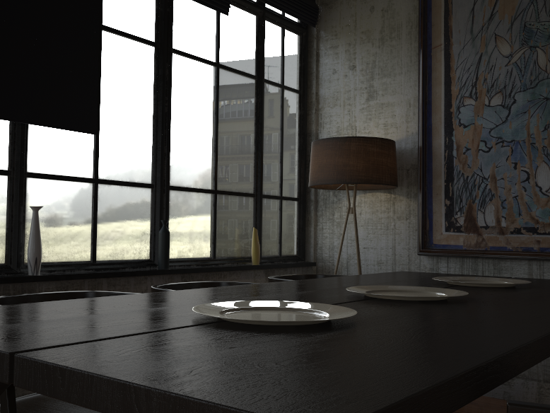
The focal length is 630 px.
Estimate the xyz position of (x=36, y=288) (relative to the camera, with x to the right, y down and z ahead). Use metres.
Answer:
(-1.40, 0.48, 3.62)

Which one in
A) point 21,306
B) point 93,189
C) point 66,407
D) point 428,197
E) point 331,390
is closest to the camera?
point 331,390

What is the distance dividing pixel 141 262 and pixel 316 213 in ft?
7.18

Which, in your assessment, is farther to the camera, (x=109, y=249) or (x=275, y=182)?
(x=275, y=182)

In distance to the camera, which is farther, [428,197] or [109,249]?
[428,197]

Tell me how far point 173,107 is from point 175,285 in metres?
1.77

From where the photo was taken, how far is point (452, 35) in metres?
5.30

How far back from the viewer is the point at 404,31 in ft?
18.5

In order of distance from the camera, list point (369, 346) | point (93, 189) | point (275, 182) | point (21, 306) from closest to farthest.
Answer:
point (369, 346)
point (21, 306)
point (93, 189)
point (275, 182)

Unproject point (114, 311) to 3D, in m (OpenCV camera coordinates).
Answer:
(-0.53, 0.35, 2.07)

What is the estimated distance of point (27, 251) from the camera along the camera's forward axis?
11.8 ft

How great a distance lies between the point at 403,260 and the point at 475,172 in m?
0.98

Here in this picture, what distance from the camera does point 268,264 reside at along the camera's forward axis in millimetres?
5379

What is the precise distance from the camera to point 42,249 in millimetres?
3767

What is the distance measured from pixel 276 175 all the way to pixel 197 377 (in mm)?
4628

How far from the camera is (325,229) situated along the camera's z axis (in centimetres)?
602

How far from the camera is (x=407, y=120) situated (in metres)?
5.57

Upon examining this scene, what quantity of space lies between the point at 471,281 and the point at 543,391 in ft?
5.46

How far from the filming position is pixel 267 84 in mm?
5652

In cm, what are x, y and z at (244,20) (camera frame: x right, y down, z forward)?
(-26, -160, 540)

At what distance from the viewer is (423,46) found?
5396mm

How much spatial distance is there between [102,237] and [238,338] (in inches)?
109

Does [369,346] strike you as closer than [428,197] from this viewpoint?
Yes
